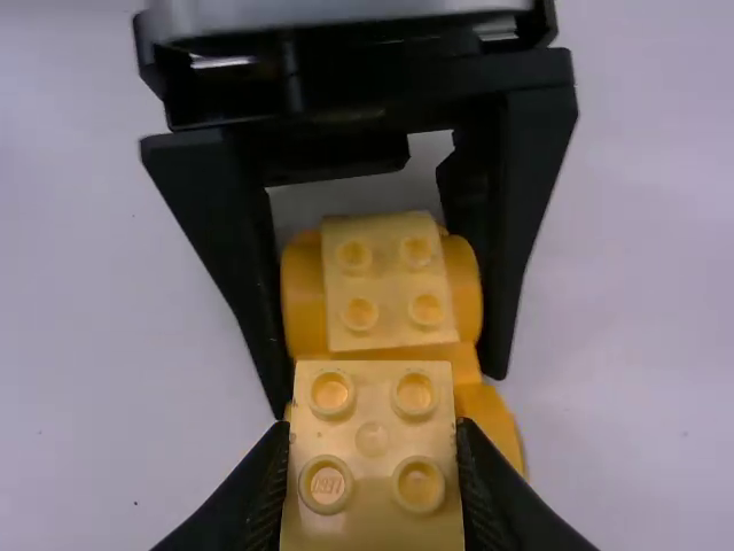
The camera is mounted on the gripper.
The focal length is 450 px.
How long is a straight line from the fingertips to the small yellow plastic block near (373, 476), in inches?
Roughly 0.5in.

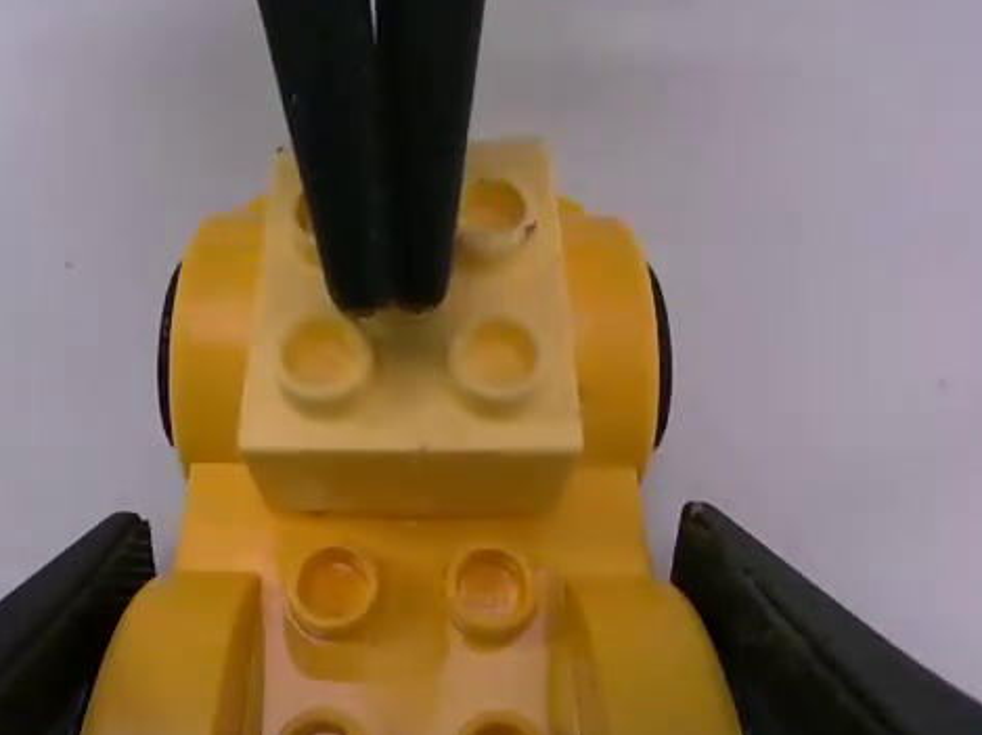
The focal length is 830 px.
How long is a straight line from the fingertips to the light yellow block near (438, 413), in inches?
Roughly 1.1in.

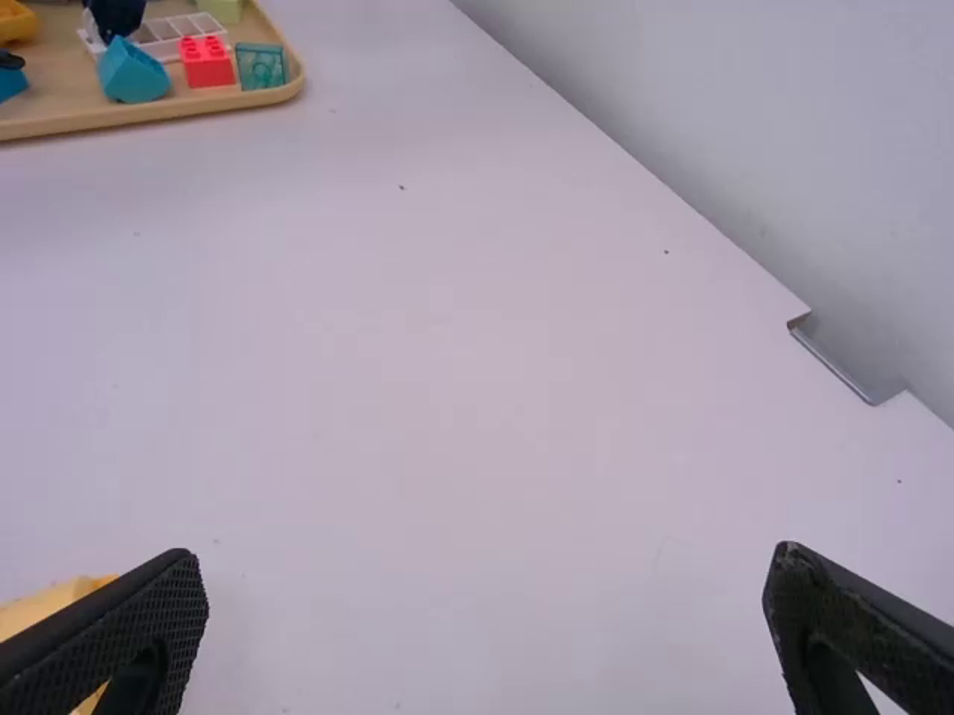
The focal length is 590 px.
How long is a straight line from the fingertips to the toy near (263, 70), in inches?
Roughly 17.1in.

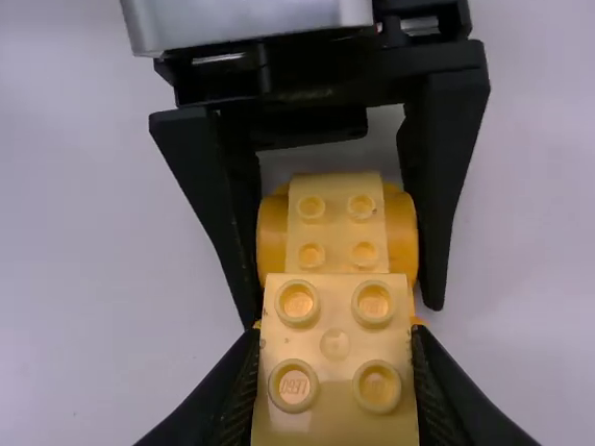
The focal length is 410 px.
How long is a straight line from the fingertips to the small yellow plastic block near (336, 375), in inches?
Roughly 0.6in.

